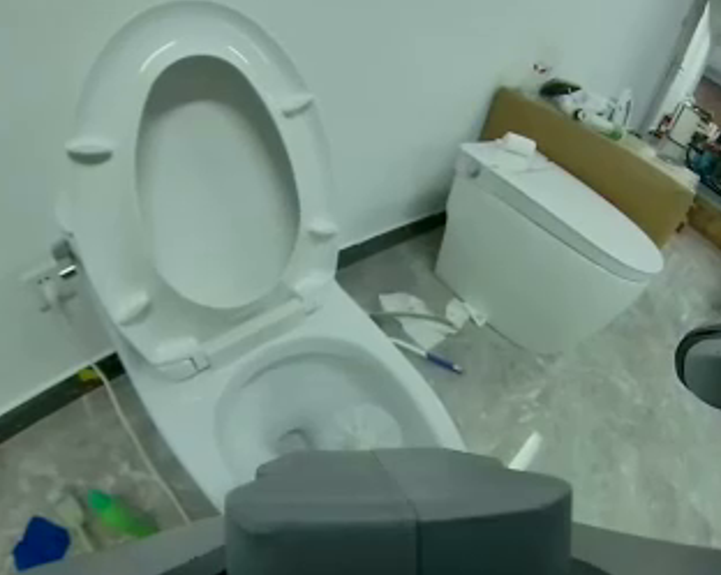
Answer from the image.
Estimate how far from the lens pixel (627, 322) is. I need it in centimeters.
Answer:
139.3 cm
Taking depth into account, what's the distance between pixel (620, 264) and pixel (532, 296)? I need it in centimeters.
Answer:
28.0 cm
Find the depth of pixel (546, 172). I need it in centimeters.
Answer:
113.2 cm
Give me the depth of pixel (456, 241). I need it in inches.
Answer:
45.6 in
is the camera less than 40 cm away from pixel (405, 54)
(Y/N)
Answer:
N
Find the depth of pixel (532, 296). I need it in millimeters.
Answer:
995 mm
